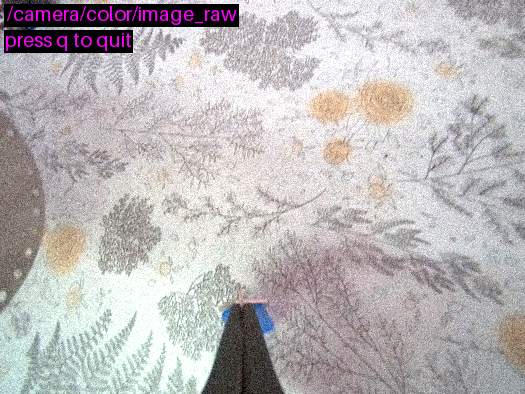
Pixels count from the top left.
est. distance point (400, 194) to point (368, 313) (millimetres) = 76
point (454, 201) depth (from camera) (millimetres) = 157
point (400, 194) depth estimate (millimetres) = 161
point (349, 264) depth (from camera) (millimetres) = 152
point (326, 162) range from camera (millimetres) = 173
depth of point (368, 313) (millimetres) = 143
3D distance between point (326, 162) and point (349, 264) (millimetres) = 69
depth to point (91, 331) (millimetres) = 156
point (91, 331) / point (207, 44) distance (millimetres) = 261
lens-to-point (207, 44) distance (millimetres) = 222
